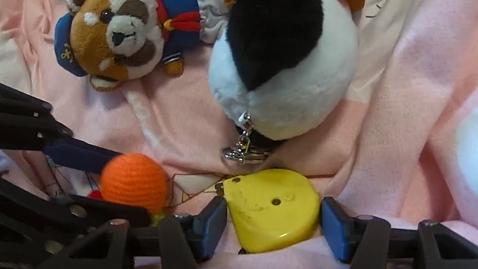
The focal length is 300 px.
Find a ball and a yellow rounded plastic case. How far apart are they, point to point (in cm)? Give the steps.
Ball: pixel (134, 180), depth ≈ 14.9 cm
Yellow rounded plastic case: pixel (274, 205), depth ≈ 13.1 cm
Gap across the image ≈ 7.7 cm
Depth gap = 14.9 - 13.1 = 1.8 cm
Distance = sqrt(gap across the image^2 + depth gap^2) = sqrt(7.7^2 + 1.8^2) = 7.9 cm
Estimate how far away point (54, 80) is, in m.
0.192
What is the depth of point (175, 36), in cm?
17.1
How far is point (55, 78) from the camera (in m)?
0.192
